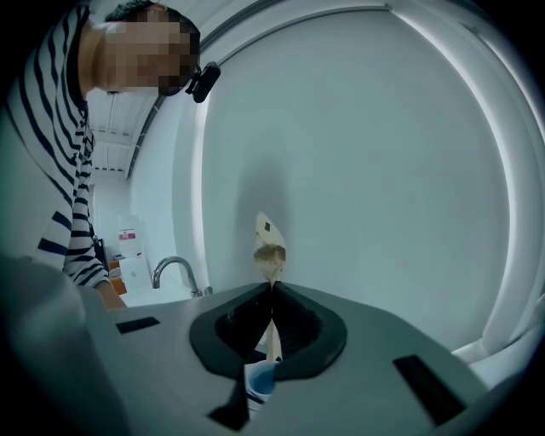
the spot at pixel column 215, row 129 depth (from camera) = 60.1 cm
the spot at pixel column 336, row 282 depth (from camera) = 36.5 cm
the spot at pixel column 385, row 279 depth (from camera) = 29.9 cm
the spot at pixel column 326, row 268 depth (from camera) = 37.9 cm
the spot at pixel column 311, row 282 depth (from camera) = 40.1 cm
the spot at pixel column 358, row 250 depth (from camera) = 33.7 cm
Euclidean distance the spot at pixel column 385, row 279 to the spot at pixel column 326, row 268 = 19.3 cm
